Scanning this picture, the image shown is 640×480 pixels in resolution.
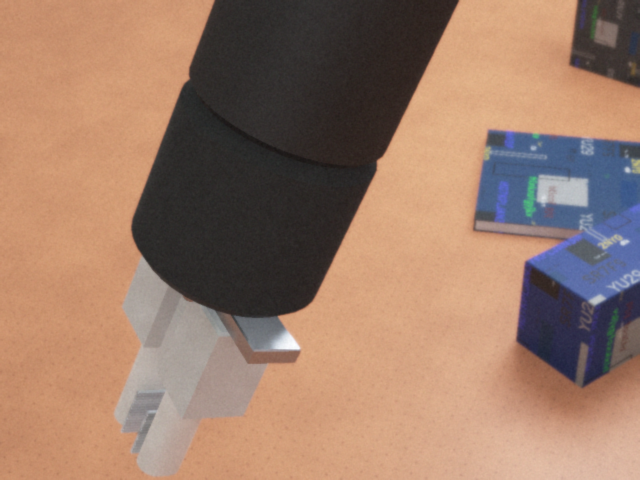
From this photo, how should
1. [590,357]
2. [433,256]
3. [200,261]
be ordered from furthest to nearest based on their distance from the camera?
[433,256]
[590,357]
[200,261]

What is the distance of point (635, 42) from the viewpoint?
1.134m

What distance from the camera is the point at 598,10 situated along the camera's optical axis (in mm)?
1146

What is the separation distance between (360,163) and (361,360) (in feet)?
1.609

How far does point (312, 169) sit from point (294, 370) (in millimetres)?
487

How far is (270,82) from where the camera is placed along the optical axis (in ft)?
1.055

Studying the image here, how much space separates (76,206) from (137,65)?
270mm

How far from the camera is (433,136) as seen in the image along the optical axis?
3.546 ft

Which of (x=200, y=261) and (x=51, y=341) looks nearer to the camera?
(x=200, y=261)

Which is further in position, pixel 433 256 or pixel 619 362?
pixel 433 256

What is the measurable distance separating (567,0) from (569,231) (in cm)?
49.2

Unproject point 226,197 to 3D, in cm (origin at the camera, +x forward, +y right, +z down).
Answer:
(33.9, -2.8, -1.3)

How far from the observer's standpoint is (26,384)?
2.634ft

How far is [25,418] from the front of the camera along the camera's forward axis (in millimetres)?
775

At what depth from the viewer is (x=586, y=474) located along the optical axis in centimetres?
72.8

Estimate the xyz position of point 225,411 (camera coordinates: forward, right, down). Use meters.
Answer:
(0.388, -0.032, 0.058)

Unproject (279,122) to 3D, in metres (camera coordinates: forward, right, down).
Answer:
(0.326, -0.011, -0.033)

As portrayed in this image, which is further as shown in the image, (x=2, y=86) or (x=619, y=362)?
(x=2, y=86)

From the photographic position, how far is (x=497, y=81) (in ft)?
3.842

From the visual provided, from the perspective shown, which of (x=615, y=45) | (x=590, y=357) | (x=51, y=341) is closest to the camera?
(x=590, y=357)

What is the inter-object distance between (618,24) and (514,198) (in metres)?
0.278

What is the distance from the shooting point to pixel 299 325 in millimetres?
853

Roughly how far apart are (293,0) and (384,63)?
3.1 centimetres
